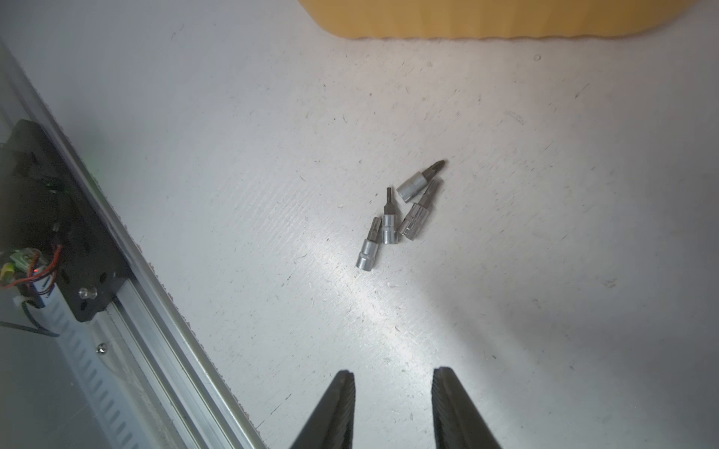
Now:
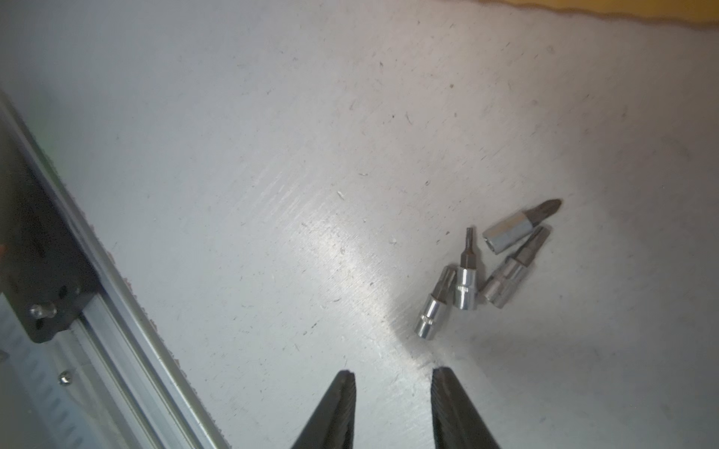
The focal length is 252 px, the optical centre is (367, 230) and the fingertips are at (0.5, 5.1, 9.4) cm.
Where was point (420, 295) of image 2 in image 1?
[360, 241]
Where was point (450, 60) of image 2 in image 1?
[368, 77]
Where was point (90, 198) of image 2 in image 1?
[124, 205]
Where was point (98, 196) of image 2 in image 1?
[130, 202]
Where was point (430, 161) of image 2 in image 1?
[361, 146]
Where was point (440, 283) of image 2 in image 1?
[372, 229]
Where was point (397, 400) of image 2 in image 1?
[351, 327]
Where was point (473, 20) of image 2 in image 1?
[380, 51]
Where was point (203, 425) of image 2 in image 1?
[209, 375]
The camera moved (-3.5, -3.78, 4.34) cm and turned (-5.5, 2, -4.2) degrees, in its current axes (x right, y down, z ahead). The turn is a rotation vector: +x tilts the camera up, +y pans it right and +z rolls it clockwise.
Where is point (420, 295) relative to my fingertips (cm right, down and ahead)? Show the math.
Same point in image 1: (360, 241)
Lens distortion: small
With the camera's turn undone = (360, 241) rotated by (5.5, -2, 4.2) degrees = (351, 216)
Shift in y = 216 - 295 = -79 px
Pixels from centre = 216 - 230 = -14 px
Depth = (focal length * move down - pixels from centre * move ahead) / shift = (252 * (-3.78) - (-14) * 4.34) / (-79) = (-952.56 - (-60.76)) / (-79) = -891.8 / (-79) = 11.3 cm
Right of the camera ≈ 2.3 cm
Down from the camera ≈ 2.7 cm
From the fingertips = (right, down, depth) - fingertips = (2.3, 2.7, 11.3) - (0.5, 5.1, 9.4) = (1.8, -2.4, 1.9) cm
Is that point where the fingertips would close? no
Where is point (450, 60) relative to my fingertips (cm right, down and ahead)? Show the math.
Same point in image 1: (368, 77)
Lens distortion: small
With the camera's turn undone = (368, 77) rotated by (5.5, -2, 4.2) degrees = (372, 42)
Shift in x = 372 - 450 = -78 px
Pixels from centre = 372 - 367 = 5 px
Depth = (focal length * move right - pixels from centre * move ahead) / shift = (252 * (-3.5) - 5 * 4.34) / (-78) = (-882 - 21.7) / (-78) = -903.7 / (-78) = 11.6 cm
Right of the camera ≈ 3.8 cm
Down from the camera ≈ -7.3 cm
From the fingertips = (right, down, depth) - fingertips = (3.8, -7.3, 11.6) - (0.5, 5.1, 9.4) = (3.3, -12.4, 2.2) cm
Is that point where the fingertips would close? no
